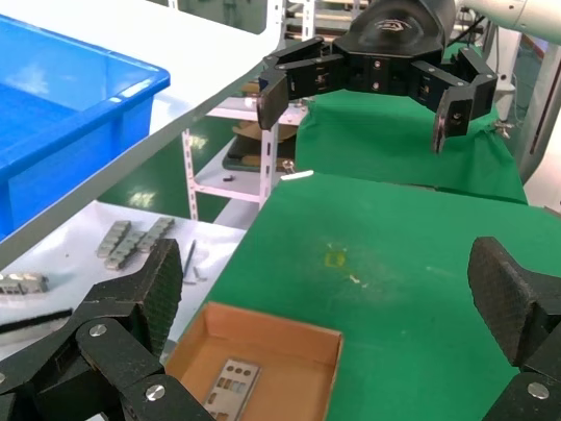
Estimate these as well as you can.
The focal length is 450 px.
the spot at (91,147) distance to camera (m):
0.37
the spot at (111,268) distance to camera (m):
0.88
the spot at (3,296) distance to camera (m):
0.80
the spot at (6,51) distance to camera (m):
0.45
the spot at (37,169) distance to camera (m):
0.32
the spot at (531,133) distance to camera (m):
1.86
